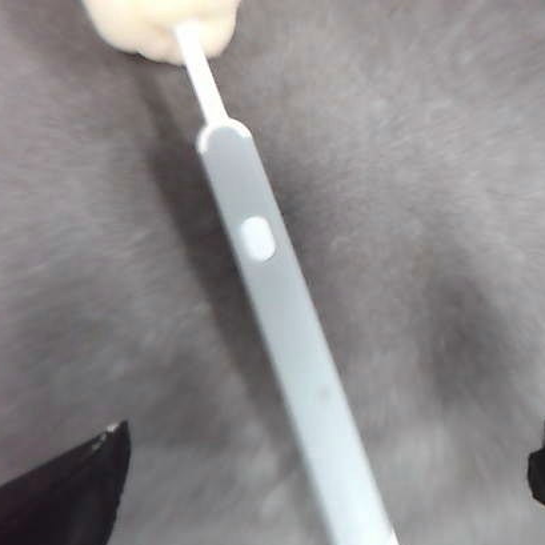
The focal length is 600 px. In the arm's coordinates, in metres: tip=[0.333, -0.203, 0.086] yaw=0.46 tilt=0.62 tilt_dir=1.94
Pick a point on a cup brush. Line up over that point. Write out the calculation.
Cup brush: pixel (285, 332)
Spot straight below the gripper: (323, 454)
Gap right in the image ≈ -0.013 m
Gap up in the image ≈ 0.039 m
Image right, in the arm's axes = (cos(yaw), sin(yaw)) = (cos(0.46), sin(0.46)) = (0.896, 0.444)
Image up, in the arm's axes = (-sin(yaw), cos(yaw)) = (-0.444, 0.896)
Move = gap right × image right + gap up × image up = -0.013 × (0.896, 0.444) + 0.039 × (-0.444, 0.896) = (-0.029, 0.029) m
New position = tip + move = (0.333, -0.203) + (-0.029, 0.029) = (0.304, -0.174) m
Distance to move = √((-0.029)² + 0.029²) = 0.041 m
Already lined up (within 0.02 m)? 0.041 ≥ 0.02, so no
